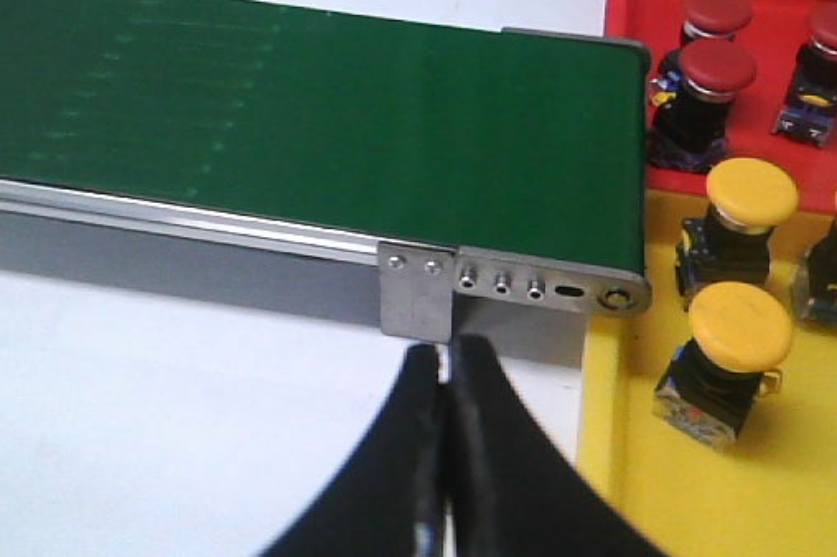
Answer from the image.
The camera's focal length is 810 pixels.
which one closer to camera, the yellow button at (738,325) or the red button at (717,65)? Answer in a sentence.
=> Between the yellow button at (738,325) and the red button at (717,65), the one that comes first in depth is the yellow button.
In the real world, how wide is the red button at (717,65)? Answer in a sentence.
=> For the red button at (717,65), the width is 36 mm.
Is the yellow button at (738,325) small enough across to fit a 21 mm opening?
=> no
